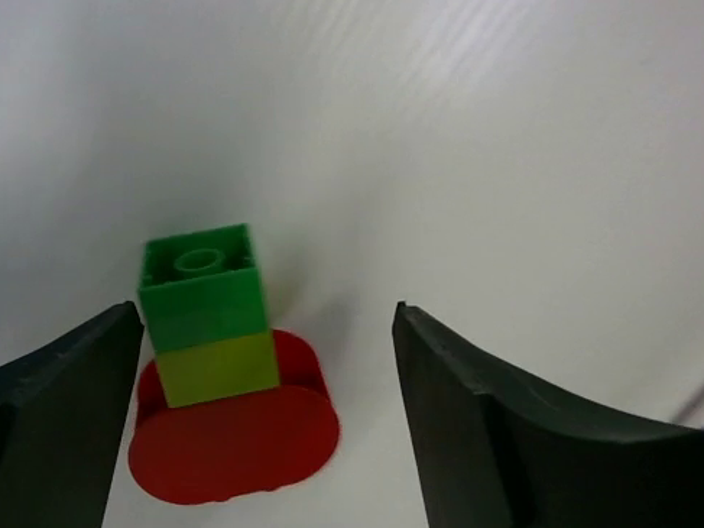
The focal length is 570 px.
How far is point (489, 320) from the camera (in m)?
0.20
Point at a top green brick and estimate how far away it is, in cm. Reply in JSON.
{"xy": [200, 292], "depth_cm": 14.1}
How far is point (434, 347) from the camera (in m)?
0.11
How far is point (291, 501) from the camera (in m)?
0.22
